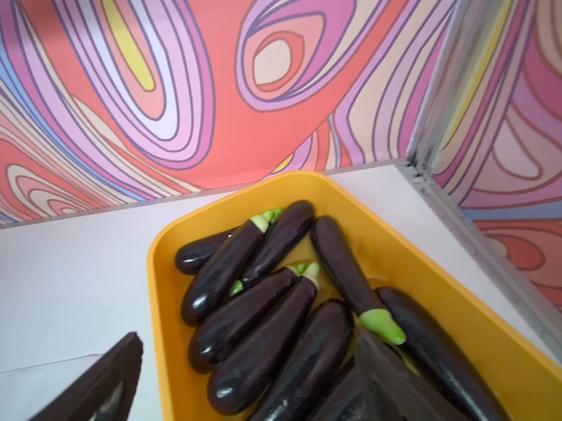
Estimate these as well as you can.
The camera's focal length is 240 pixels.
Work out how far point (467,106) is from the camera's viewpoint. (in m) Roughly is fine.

0.37 m

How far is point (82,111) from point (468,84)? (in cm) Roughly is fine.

58 cm

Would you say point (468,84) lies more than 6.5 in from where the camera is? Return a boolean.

True

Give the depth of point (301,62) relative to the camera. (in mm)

361 mm

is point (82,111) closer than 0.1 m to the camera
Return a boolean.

False

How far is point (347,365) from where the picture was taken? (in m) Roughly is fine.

0.21 m

